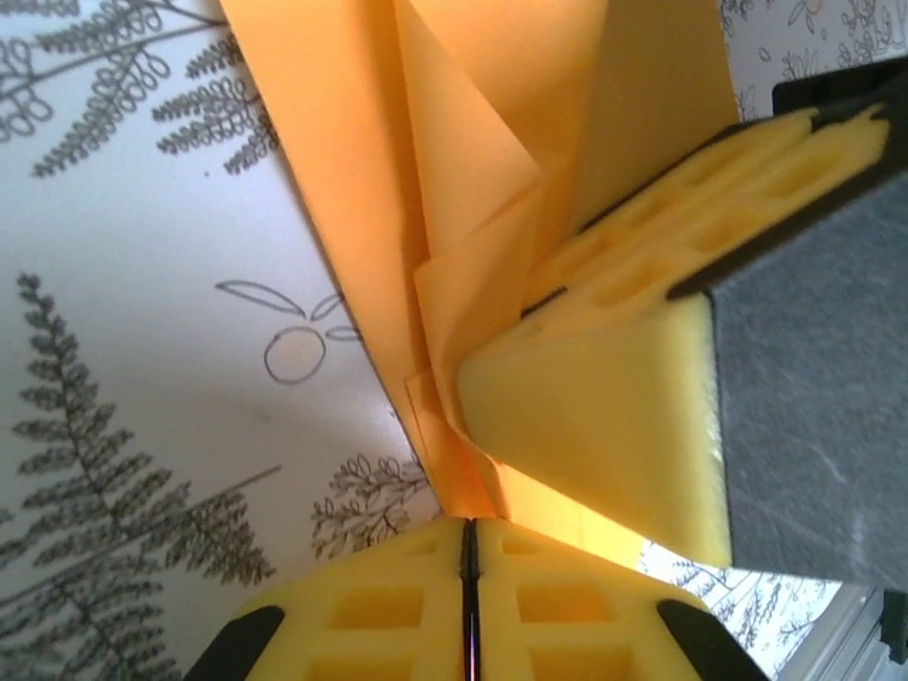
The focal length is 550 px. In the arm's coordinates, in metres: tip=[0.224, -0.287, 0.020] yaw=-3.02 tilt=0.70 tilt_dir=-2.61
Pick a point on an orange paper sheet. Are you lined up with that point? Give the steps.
Orange paper sheet: at (449, 131)
Spot straight below the gripper: (446, 528)
Offset right in the picture ~ -0.008 m
Offset up in the picture ~ 0.064 m
Picture right, in the arm's axes = (cos(yaw), sin(yaw)) = (cos(-3.02), sin(-3.02)) = (-0.993, -0.121)
Picture up, in the arm's axes = (-sin(yaw), cos(yaw)) = (0.121, -0.993)
Move = offset right * picture right + offset up * picture up = -0.008 * (-0.993, -0.121) + 0.064 * (0.121, -0.993) = (0.016, -0.063) m
New position = tip + move = (0.224, -0.287) + (0.016, -0.063) = (0.240, -0.350) m
Distance to move = sqrt(0.016**2 + (-0.063)**2) = 0.065 m
Lined up (within 0.02 m)? 0.065 >= 0.02, so no
